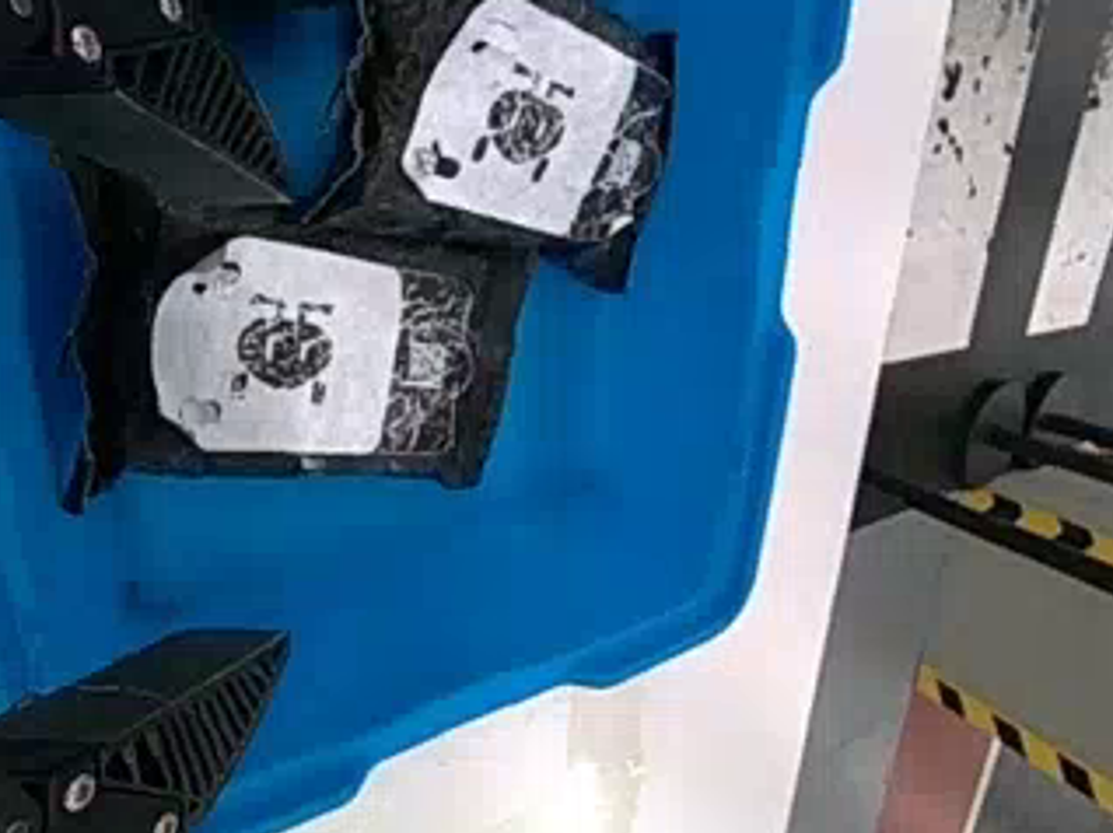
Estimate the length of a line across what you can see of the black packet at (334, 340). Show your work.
True size ≈ 12.2 cm
Opposite edges: (75, 335), (512, 345)
Size in the image = √((512 - 75)² + (345 - 335)²) = 437 px
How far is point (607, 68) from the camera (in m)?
0.220
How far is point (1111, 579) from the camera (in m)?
1.304
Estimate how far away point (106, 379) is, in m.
0.183
